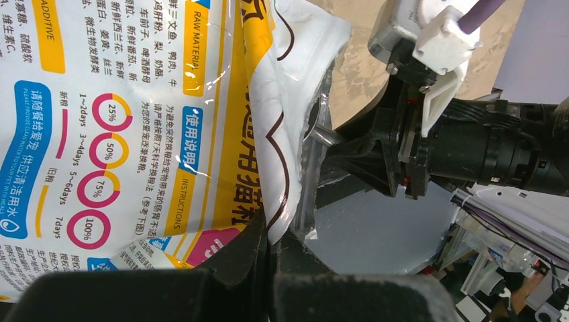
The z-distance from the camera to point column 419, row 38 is 12.9 centimeters.
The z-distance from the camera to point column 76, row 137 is 15.0 centimeters.
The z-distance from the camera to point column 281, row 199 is 10.2 centimeters.
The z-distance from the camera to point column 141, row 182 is 15.9 centimeters.
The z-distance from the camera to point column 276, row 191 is 10.2 centimeters.
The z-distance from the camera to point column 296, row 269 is 7.6 centimeters.
